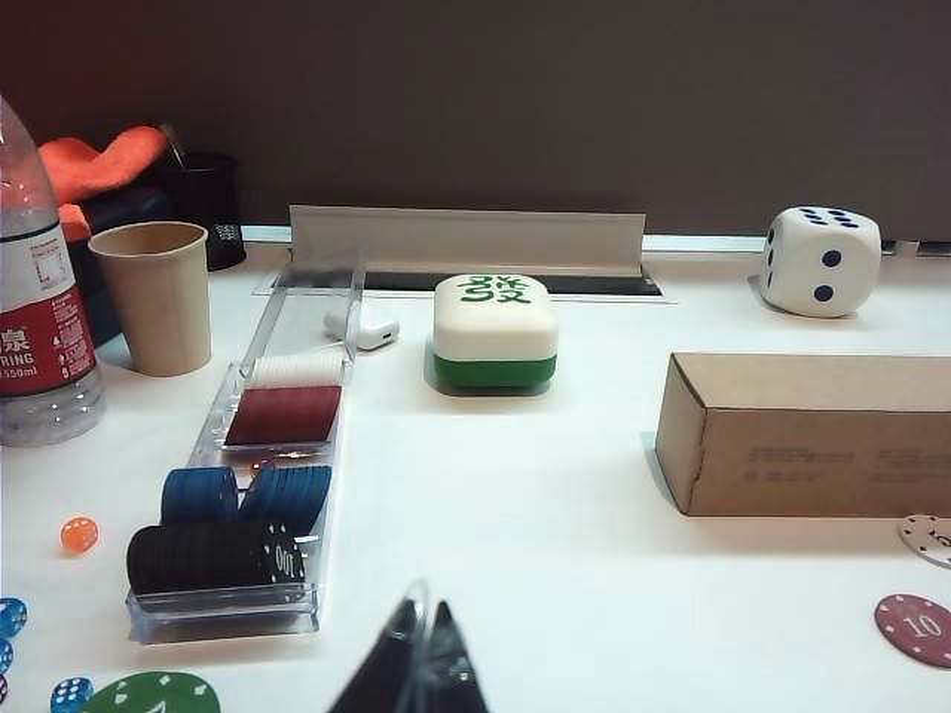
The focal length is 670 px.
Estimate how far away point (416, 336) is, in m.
0.554
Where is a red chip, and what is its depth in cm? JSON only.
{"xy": [913, 623], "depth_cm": 30.2}
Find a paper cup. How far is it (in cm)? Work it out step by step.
Pixel: (150, 260)
Endpoints: (148, 223), (152, 375)
Span in the image = sqrt((152 - 148)^2 + (375 - 223)^2) = 152 px
Actual span: about 10.8 cm
Depth = focal length * actual span / span in the image = 670 * 10.8 / 152 = 47.6 cm
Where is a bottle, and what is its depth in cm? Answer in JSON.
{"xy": [51, 385], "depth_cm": 39.2}
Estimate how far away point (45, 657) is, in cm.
27.6
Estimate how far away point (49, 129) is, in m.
0.685
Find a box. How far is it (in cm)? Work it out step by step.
Pixel: (764, 434)
Endpoints: (802, 514), (804, 355)
Span in the image = sqrt((804 - 802)^2 + (514 - 355)^2) = 159 px
Actual span: about 8.9 cm
Depth = focal length * actual span / span in the image = 670 * 8.9 / 159 = 37.5 cm
